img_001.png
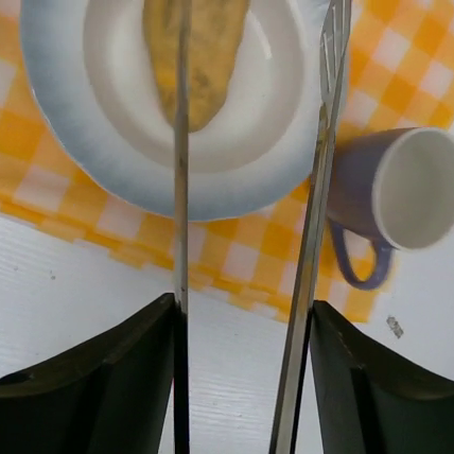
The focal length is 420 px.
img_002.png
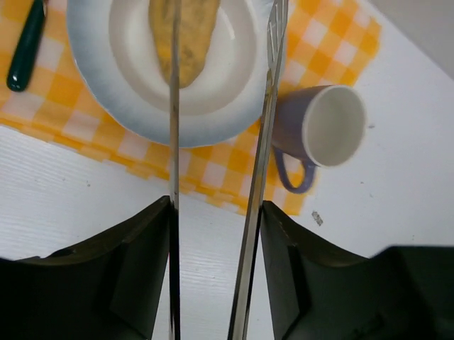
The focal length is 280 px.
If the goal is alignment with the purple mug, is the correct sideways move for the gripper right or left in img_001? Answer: right
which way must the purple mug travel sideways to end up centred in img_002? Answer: left
